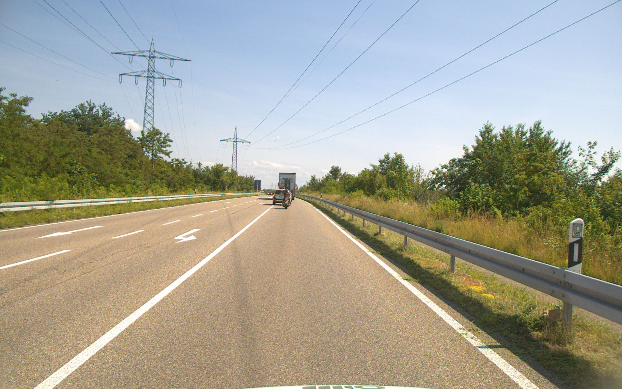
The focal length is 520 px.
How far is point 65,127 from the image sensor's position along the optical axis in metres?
51.6

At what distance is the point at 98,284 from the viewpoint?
8.22 m

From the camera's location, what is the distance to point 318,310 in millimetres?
6673

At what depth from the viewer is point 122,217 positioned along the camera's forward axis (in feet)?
83.2

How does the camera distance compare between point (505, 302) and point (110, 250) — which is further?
point (110, 250)

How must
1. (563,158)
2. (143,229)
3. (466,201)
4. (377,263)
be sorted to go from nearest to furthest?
(377,263), (143,229), (466,201), (563,158)

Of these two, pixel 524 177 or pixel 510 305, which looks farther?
pixel 524 177

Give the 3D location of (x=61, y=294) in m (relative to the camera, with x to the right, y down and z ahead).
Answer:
(-3.58, 1.38, 7.34)

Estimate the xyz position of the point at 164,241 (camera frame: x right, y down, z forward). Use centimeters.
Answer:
(-428, 135, 1470)

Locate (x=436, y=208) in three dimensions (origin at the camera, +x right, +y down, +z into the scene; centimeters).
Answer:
(600, 83, 2599)

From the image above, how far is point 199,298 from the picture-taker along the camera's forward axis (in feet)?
24.1

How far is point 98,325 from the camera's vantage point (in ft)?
19.2

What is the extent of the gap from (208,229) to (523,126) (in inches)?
1386

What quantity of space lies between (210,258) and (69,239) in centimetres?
577

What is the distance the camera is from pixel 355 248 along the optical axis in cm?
1401

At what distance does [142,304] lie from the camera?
683cm

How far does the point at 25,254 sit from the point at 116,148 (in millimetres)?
43534

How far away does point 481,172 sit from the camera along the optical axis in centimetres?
4094

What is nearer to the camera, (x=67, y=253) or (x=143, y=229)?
(x=67, y=253)

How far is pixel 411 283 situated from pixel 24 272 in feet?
22.3

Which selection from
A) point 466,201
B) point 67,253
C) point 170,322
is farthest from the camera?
point 466,201

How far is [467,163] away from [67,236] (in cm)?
3353

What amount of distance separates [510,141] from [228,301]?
125 ft
